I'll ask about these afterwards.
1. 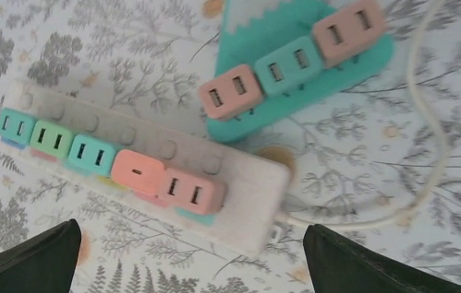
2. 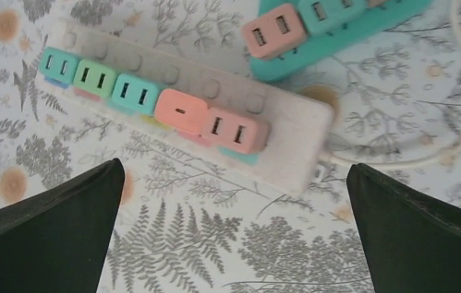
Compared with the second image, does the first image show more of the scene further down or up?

up

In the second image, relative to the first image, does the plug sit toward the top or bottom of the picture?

top

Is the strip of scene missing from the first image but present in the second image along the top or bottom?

bottom

